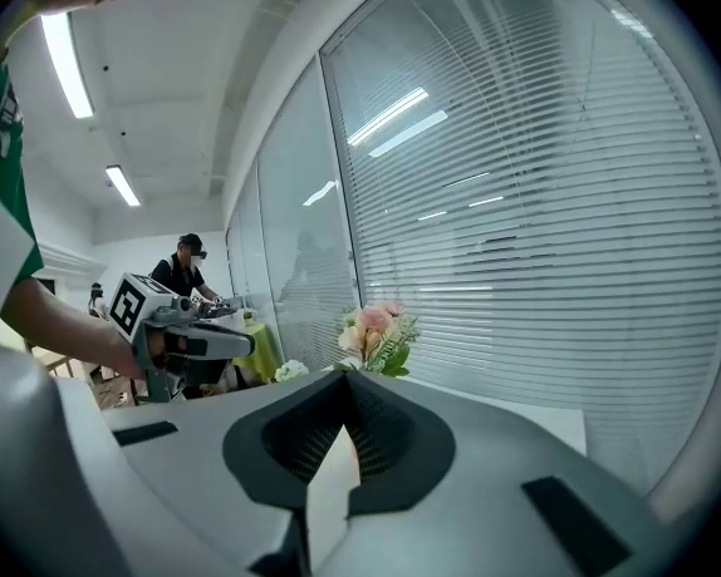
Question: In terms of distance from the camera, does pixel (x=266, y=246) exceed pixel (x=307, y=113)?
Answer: yes

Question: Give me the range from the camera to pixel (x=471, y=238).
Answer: It's 0.436 metres away.

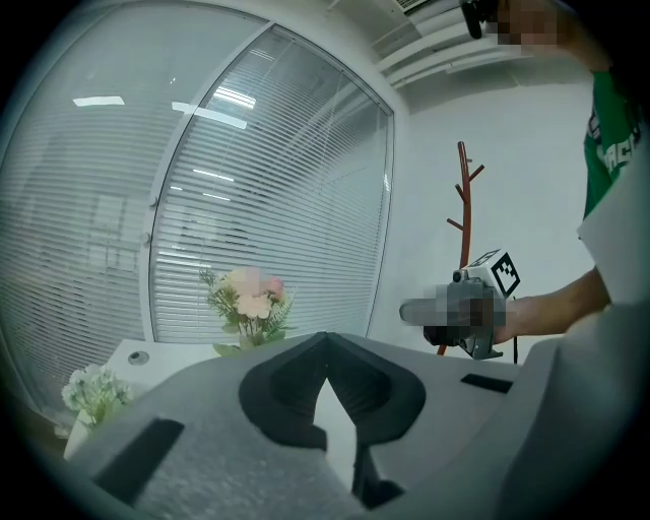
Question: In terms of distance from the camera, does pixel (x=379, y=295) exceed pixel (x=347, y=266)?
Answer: yes

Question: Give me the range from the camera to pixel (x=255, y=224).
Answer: It's 0.511 metres away.

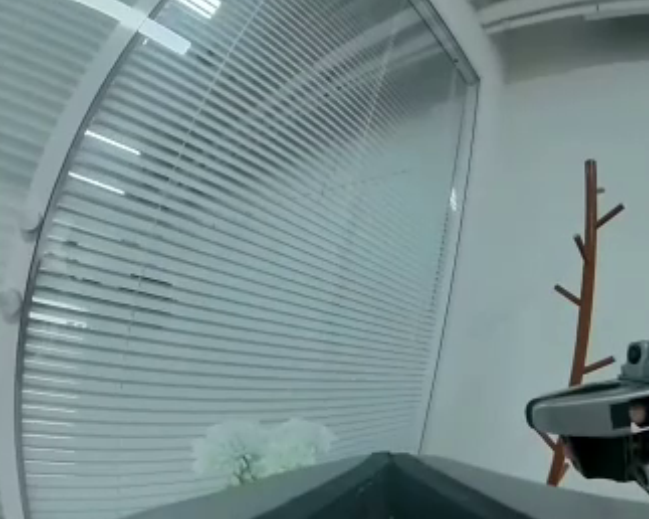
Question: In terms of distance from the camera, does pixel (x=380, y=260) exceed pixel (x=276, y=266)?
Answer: yes

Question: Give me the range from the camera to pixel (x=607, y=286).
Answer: It's 0.828 metres away.

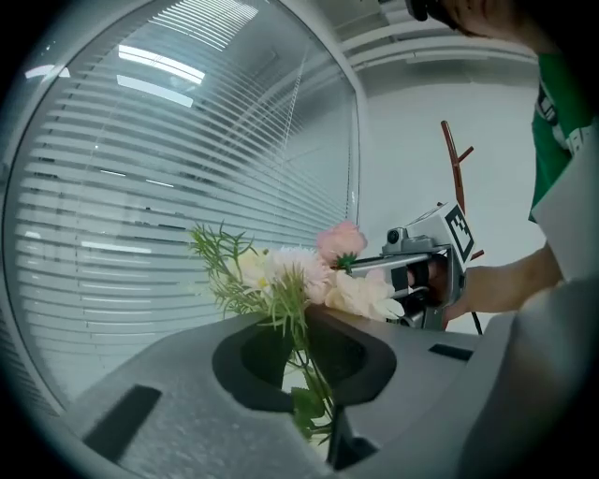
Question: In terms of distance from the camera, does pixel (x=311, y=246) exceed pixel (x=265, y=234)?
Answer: yes

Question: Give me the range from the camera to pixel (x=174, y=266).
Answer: It's 0.193 metres away.

